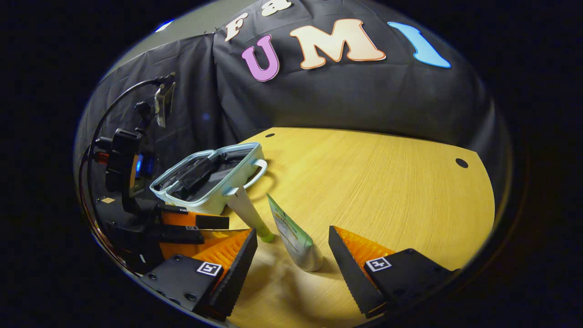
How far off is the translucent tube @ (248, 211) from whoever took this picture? 18.5 centimeters
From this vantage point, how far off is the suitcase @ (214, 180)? 45.1 centimeters
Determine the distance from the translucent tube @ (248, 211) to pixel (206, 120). 118.5 centimeters
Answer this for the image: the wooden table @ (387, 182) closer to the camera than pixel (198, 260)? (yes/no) no
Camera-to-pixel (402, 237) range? 16.9 centimeters
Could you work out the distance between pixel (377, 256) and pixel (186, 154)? 131.5 centimeters
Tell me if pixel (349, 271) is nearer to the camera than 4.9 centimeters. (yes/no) no
